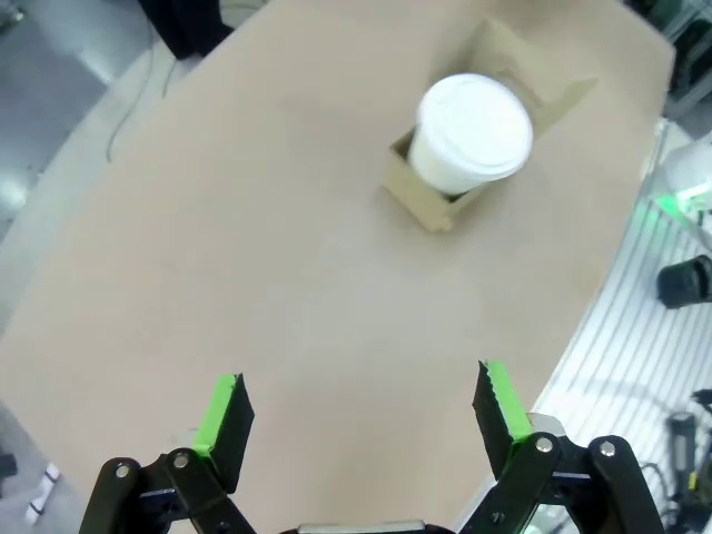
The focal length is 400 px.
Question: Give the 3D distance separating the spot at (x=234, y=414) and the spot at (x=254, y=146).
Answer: about 0.409m

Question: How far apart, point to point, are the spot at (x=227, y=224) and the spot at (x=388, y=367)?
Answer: about 0.244m

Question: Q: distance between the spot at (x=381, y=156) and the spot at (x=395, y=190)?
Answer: about 0.059m

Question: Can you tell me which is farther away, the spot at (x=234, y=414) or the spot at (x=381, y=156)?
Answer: the spot at (x=381, y=156)

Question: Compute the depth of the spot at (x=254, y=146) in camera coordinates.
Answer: about 0.471m

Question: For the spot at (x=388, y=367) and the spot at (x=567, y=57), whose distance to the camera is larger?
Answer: the spot at (x=567, y=57)

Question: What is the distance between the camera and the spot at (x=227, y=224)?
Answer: about 0.450m

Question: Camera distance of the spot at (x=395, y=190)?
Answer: about 0.440m

